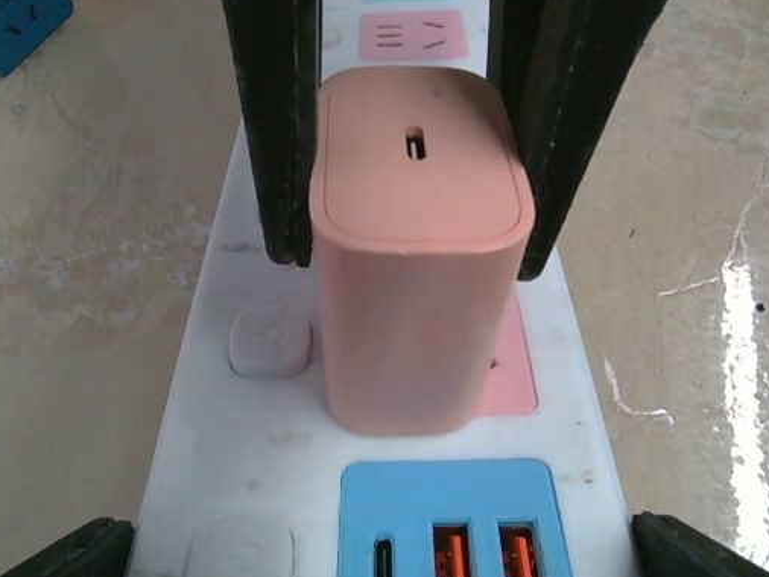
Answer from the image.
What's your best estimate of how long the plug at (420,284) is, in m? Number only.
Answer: 0.057
